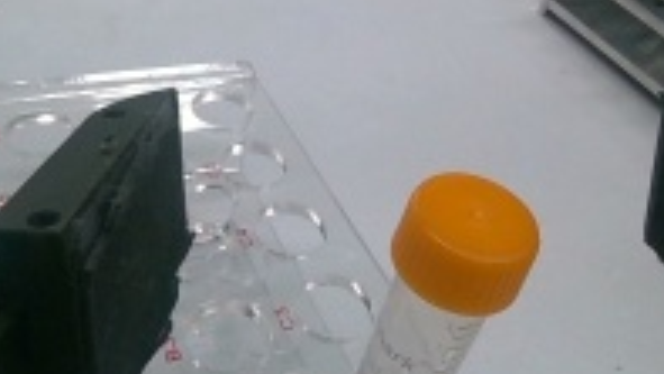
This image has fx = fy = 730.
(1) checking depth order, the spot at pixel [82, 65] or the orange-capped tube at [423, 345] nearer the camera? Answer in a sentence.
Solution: Looking at the spot at pixel [82, 65] and the orange-capped tube at [423, 345], the camera sits closer to the orange-capped tube at [423, 345].
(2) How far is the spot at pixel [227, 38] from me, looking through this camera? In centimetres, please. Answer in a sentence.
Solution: The camera is separated from the spot at pixel [227, 38] by 36.5 cm.
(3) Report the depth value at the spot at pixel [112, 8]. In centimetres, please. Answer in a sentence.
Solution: The spot at pixel [112, 8] has a depth from the camera of 36.6 cm.
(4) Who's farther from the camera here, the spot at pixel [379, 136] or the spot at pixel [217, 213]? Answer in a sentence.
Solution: Depth comparison of the spot at pixel [379, 136] and the spot at pixel [217, 213]: the farther is the spot at pixel [379, 136].
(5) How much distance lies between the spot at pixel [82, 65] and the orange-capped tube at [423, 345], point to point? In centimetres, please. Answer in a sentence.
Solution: Taking depth into account, the spot at pixel [82, 65] and the orange-capped tube at [423, 345] are 25.5 cm apart.
